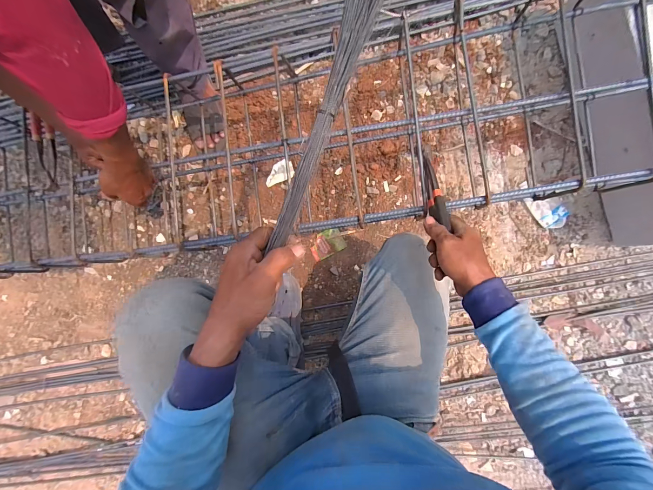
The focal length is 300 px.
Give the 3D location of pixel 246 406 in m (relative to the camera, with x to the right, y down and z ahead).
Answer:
(-0.102, 0.206, 0.385)

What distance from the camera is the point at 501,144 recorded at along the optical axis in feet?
2.517

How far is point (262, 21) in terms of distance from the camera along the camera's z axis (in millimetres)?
873

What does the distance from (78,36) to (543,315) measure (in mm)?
977

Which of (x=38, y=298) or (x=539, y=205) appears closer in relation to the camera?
(x=539, y=205)

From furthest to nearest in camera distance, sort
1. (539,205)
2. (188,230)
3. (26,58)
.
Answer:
(188,230) > (539,205) > (26,58)

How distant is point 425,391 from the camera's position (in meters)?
0.482

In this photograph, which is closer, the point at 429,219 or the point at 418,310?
the point at 429,219

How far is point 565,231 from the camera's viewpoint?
736 mm

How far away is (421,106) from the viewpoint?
2.615 ft

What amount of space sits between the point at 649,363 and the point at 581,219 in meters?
0.358

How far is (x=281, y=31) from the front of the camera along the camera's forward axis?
866mm

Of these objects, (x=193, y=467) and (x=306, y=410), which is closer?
(x=193, y=467)

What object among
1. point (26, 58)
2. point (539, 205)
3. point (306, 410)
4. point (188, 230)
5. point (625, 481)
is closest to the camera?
point (625, 481)

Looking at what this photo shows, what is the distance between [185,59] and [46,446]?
1108mm

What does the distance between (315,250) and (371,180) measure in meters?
0.234

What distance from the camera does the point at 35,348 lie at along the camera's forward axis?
0.884 m

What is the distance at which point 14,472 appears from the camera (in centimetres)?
86.4

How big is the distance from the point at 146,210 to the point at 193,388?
2.375 feet

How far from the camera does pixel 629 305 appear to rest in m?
0.707

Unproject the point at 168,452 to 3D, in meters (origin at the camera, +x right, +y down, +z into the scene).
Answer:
(-0.145, 0.190, 0.276)

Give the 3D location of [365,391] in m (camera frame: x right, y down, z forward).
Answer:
(0.058, 0.219, 0.452)

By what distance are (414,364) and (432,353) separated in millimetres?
35
